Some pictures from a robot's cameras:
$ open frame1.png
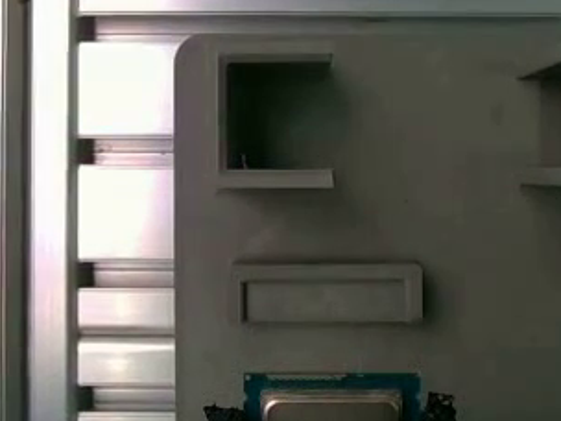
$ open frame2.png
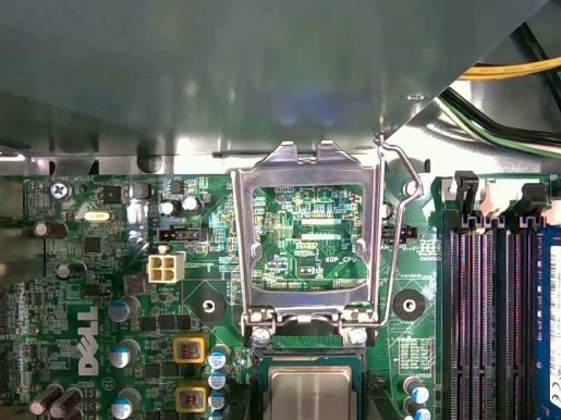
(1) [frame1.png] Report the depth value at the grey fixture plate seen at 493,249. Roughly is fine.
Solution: Its depth is about 230mm.
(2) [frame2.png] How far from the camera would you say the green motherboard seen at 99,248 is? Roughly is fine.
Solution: Roughly 162mm.
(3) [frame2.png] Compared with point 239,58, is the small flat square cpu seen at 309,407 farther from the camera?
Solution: yes
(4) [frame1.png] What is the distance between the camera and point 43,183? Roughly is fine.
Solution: 237mm.
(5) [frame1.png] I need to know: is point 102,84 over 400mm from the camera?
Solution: no
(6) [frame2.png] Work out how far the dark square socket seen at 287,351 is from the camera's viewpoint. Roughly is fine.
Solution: Roughly 155mm from the viewpoint.
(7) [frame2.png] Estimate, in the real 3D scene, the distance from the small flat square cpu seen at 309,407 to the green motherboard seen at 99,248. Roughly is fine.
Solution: Best guess: 97mm.
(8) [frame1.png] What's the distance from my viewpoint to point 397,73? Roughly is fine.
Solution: The depth is 227mm.
